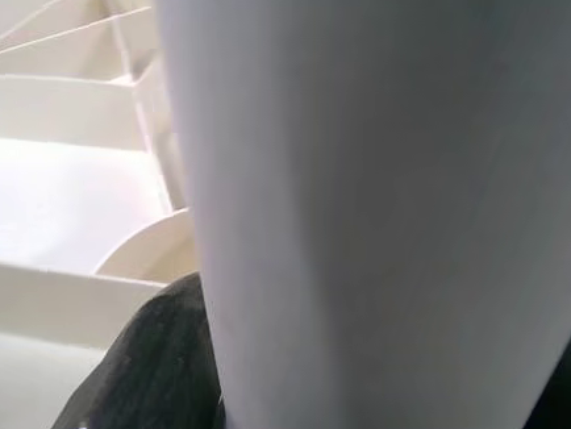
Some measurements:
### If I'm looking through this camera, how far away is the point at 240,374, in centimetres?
5.9 cm or so.

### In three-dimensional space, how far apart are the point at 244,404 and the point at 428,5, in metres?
The distance is about 0.045 m.

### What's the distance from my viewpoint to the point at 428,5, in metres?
About 0.041 m.

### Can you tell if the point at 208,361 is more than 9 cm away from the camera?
nope

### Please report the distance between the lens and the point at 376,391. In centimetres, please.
5.1 cm or so.

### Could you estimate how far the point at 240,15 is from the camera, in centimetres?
4.7 cm from the camera.

